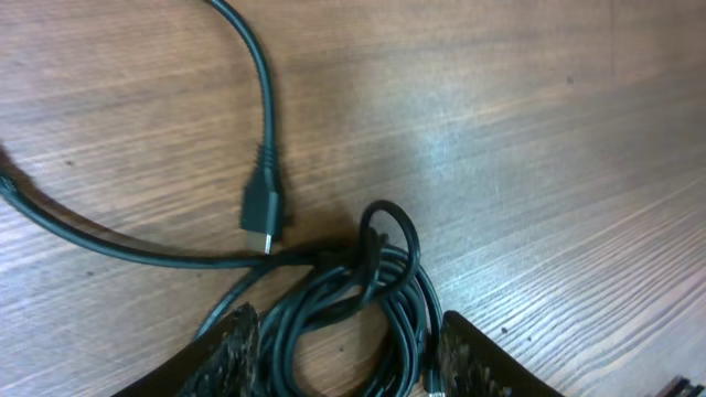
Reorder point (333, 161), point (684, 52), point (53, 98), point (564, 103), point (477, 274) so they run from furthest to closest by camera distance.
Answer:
point (684, 52)
point (564, 103)
point (477, 274)
point (333, 161)
point (53, 98)

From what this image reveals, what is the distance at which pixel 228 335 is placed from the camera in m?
0.073

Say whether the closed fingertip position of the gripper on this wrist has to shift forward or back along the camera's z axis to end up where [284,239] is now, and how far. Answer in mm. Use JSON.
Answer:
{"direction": "forward", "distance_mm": 93}

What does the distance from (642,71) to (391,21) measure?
26.2 centimetres

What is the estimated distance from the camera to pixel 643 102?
32.1 cm

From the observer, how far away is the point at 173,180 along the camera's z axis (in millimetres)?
163

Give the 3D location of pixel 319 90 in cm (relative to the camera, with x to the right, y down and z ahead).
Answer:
(-1.8, -5.8, 18.9)

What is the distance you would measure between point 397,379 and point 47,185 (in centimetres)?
20.2

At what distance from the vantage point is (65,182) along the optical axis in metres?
0.146

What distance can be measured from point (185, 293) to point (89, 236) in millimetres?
48

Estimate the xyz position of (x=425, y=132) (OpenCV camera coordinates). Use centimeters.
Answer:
(4.4, -4.1, 22.1)

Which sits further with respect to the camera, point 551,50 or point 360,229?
point 551,50

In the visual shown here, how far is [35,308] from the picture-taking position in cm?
14.5

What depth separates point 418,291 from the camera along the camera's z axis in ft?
0.706

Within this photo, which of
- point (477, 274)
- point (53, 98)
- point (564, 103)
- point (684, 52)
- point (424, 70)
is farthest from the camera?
point (684, 52)

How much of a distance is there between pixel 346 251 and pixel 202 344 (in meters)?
0.121

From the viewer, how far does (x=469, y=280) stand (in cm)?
24.8

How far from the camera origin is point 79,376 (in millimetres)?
154

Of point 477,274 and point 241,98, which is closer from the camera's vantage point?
point 241,98

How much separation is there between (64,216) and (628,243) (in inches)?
16.59

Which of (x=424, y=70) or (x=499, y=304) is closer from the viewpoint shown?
(x=424, y=70)

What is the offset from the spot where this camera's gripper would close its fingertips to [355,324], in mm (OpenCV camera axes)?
(2, 40, 117)

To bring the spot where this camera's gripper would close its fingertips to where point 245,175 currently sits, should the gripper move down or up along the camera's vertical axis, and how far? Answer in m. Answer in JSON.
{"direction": "up", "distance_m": 0.045}

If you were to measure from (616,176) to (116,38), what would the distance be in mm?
374

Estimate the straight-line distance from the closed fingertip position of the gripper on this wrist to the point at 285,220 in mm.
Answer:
101

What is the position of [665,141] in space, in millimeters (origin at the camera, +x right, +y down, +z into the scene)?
(303, -56, 344)

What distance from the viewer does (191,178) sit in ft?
0.546
